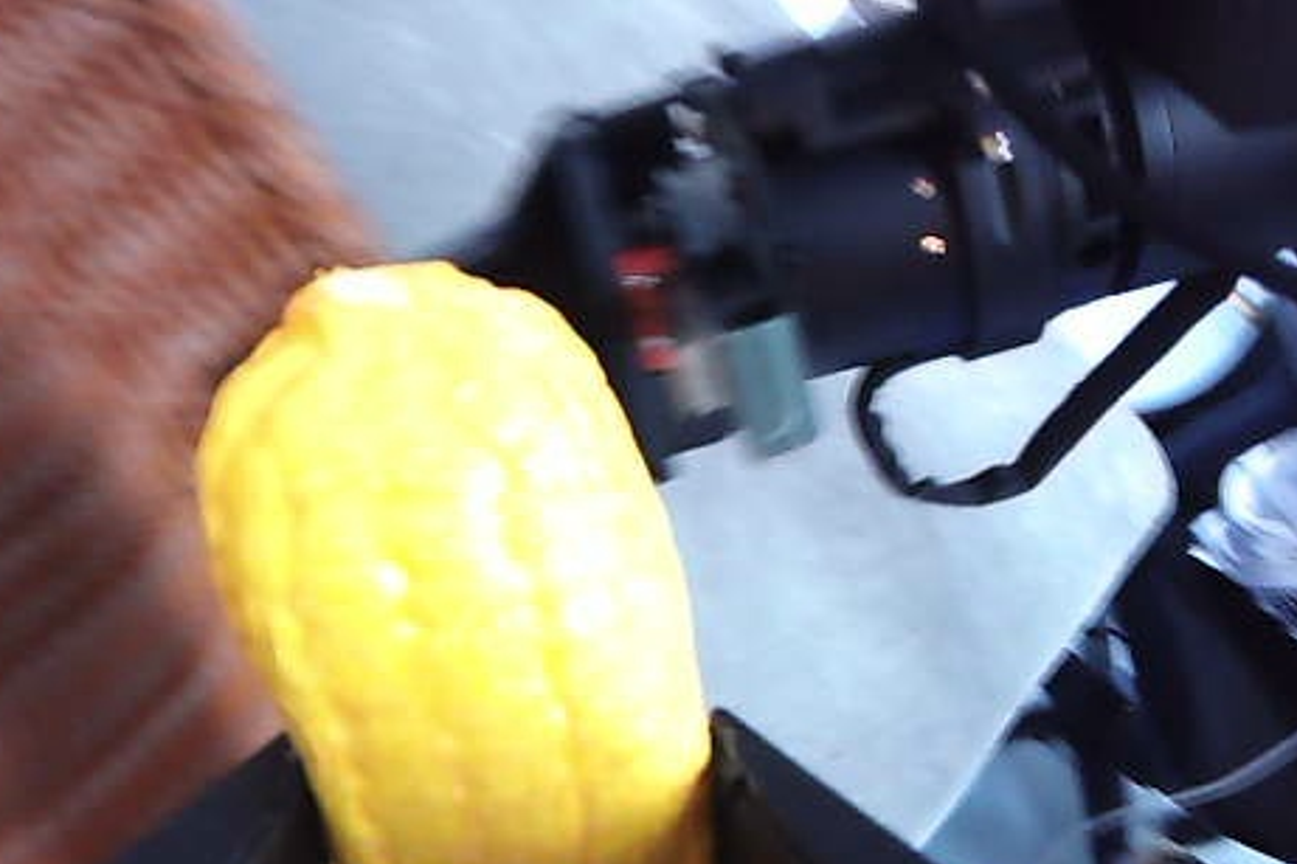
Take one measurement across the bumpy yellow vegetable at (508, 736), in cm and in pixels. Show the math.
Physical size ≈ 3.0 cm
Opposite edges: (322, 808), (695, 666)
Size in the image = √((695 - 322)² + (808 - 666)²) = 399 px
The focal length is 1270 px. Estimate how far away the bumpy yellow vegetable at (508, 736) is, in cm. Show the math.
Distance from the camera = focal length · physical size / size in the image = 1270 · 3.0 / 399 = 9.5 cm
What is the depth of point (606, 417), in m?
0.097
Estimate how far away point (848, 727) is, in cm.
54.5
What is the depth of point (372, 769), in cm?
9.1
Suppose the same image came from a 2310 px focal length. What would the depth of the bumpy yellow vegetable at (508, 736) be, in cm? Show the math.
Distance from the camera = focal length · physical size / size in the image = 2310 · 3.0 / 399 = 17.4 cm
